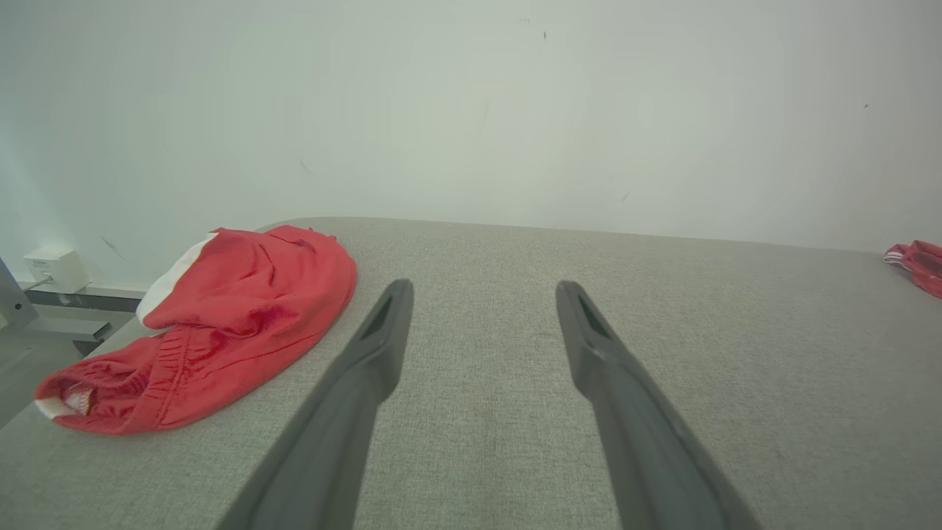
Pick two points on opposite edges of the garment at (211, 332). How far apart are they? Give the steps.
Actual size ≈ 21.5 cm
Edges: (99, 434), (322, 234)
Size in the image = √((322 - 99)² + (434 - 234)²) = 300 px
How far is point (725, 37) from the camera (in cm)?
52.9
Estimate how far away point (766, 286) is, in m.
0.36
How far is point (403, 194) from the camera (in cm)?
65.9
